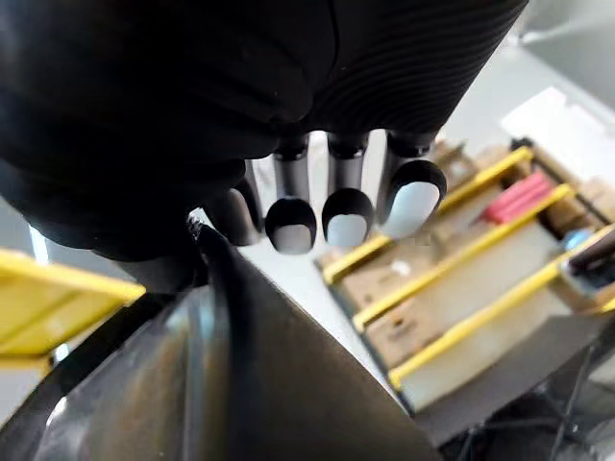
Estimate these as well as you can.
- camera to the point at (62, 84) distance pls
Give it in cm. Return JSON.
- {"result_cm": 4.1}
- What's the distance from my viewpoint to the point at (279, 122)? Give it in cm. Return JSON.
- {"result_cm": 6.7}
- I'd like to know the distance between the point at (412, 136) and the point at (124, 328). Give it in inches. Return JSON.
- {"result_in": 4.0}
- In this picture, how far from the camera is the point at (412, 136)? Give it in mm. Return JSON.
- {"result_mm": 95}
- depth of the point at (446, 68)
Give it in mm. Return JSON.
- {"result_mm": 66}
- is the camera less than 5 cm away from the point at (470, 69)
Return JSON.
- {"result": false}
